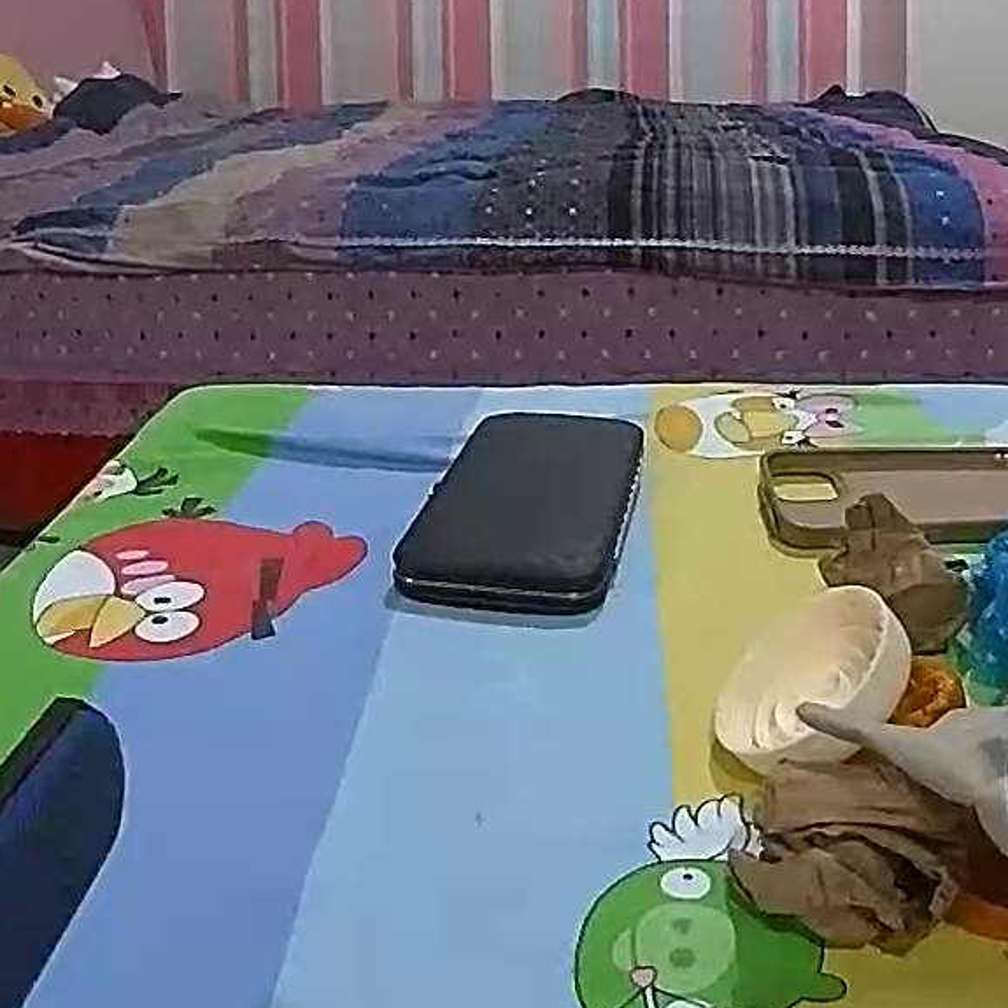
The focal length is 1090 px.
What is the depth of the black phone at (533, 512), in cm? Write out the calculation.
Physical size ≈ 8.2 cm
Edge pixels: (427, 501), (627, 523)
Size in pixels = √((627 − 427)² + (523 − 501)²) = 201 px
Depth = focal length × physical size ÷ size in pixels = 1090 × 8.2 ÷ 201 = 44.5 cm
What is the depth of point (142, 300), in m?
1.300
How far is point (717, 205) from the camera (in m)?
1.250
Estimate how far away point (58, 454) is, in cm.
141.4
